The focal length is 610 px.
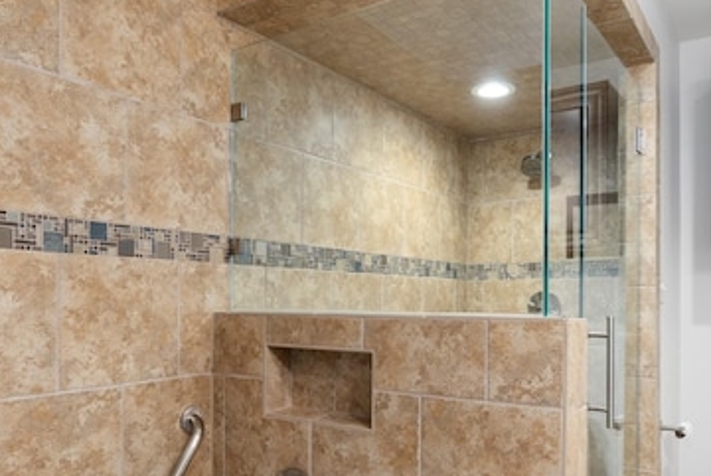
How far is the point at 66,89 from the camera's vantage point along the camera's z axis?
1.53 metres

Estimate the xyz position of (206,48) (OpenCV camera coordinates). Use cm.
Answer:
(-43, -55, 190)

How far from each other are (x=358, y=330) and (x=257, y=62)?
92cm

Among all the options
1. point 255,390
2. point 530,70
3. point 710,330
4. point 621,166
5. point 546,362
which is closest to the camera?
point 546,362

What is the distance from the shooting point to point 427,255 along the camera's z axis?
1779mm

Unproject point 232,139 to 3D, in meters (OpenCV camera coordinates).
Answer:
(-0.37, -0.29, 1.95)

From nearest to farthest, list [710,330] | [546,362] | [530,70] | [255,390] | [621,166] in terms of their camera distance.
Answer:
[546,362] → [530,70] → [255,390] → [621,166] → [710,330]

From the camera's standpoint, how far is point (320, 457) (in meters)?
1.55

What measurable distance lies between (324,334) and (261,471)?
1.45ft

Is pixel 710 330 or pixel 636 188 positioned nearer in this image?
pixel 636 188

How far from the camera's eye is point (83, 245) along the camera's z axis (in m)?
1.53

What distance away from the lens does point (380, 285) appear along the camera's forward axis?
1.76 meters

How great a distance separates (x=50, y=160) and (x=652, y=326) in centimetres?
199

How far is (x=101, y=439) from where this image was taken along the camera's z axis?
4.97 ft

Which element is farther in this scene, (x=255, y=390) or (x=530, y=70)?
(x=255, y=390)

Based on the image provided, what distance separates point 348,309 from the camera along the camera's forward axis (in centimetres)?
172

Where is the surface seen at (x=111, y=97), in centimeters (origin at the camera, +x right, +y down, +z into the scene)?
(-60, -34, 162)

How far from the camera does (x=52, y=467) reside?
1.42 m

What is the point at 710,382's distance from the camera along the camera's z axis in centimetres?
261

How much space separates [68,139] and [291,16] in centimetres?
80

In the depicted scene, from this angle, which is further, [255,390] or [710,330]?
[710,330]

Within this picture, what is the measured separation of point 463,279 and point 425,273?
153 millimetres

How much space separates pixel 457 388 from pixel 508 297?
255mm
